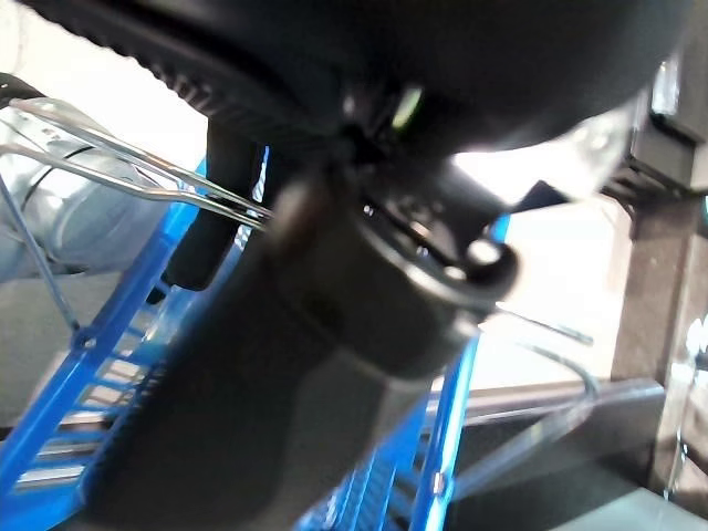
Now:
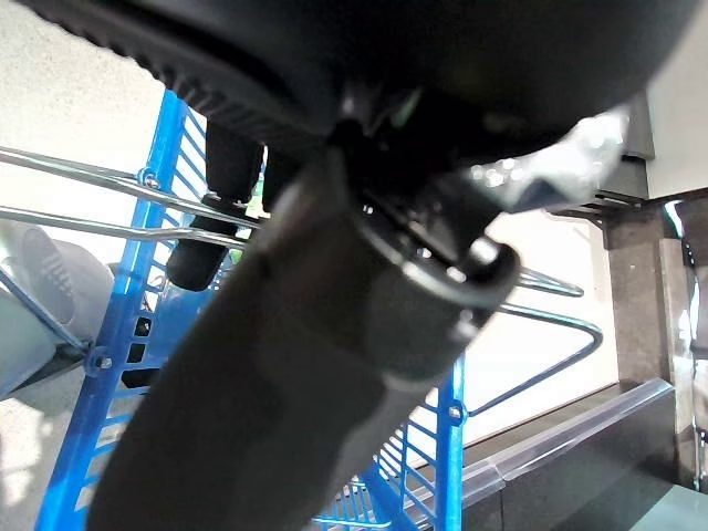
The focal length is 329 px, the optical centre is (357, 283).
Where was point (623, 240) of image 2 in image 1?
[651, 232]
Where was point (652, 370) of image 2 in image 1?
[647, 371]
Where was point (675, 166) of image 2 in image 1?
out of view
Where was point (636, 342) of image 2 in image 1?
[638, 341]
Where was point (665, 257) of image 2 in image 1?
[692, 255]
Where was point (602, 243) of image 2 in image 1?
[627, 232]
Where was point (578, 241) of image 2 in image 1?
[602, 224]
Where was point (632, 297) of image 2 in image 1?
[645, 293]
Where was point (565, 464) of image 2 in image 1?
[523, 423]
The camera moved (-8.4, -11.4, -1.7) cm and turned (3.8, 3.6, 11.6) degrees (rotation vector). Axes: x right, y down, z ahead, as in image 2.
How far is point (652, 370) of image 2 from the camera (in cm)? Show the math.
Same point in image 1: (647, 371)
Lens distortion: small
Corrected for the turn = (647, 371) rotated by (-3.8, -3.6, -11.6) degrees = (629, 333)
Disparity in y = 333 − 370 = -37 px
Pixels from centre = 333 − 283 = 50 px
Depth = (focal length × move down − pixels from centre × move ahead) ÷ disparity = (329 × (-11.4) − 50 × (-1.7)) ÷ (-37) = (-3750.6 − (-85)) ÷ (-37) = -3665.6 ÷ (-37) = 99.1 cm
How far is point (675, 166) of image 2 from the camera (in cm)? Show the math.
Same point in image 1: out of view, so can't triangulate
Depth ≈ 87.3 cm
